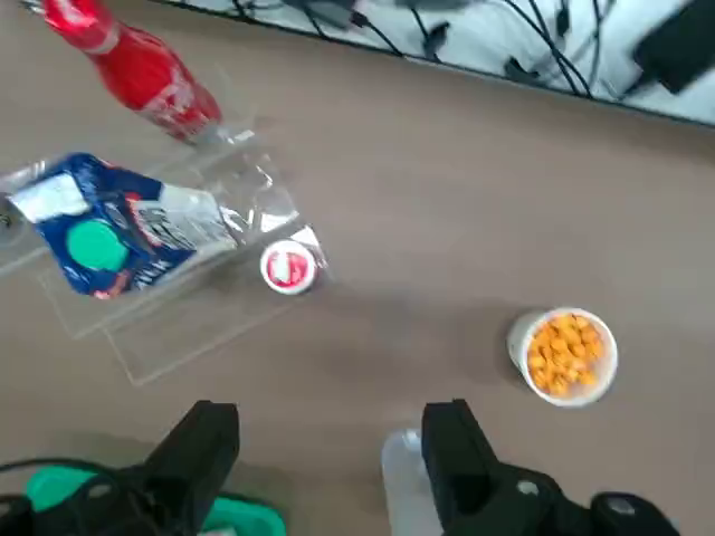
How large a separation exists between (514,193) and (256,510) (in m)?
0.539

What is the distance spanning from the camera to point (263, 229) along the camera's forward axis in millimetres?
562

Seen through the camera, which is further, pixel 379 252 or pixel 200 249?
pixel 379 252

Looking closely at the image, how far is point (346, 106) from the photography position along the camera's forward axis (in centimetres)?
55.7

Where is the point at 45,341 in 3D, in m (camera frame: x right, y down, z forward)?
(-0.413, 0.090, 0.560)

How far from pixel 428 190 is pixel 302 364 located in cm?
28.4

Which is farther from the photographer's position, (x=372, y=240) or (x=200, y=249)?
(x=372, y=240)

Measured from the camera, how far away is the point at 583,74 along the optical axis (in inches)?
22.18

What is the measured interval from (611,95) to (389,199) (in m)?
0.327

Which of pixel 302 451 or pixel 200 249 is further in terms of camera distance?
pixel 302 451

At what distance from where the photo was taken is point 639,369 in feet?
1.934

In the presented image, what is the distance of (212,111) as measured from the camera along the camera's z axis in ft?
1.253

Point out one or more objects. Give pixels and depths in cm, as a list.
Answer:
- carton (112, 229): 28.3 cm
- stand (186, 325): 56.5 cm

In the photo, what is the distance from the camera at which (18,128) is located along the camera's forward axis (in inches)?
21.48

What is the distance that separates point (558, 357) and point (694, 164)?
329mm

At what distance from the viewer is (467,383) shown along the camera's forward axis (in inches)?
22.92

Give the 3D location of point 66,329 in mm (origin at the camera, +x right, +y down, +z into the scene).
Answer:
(-385, 75, 561)

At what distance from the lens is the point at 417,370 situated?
0.579 meters
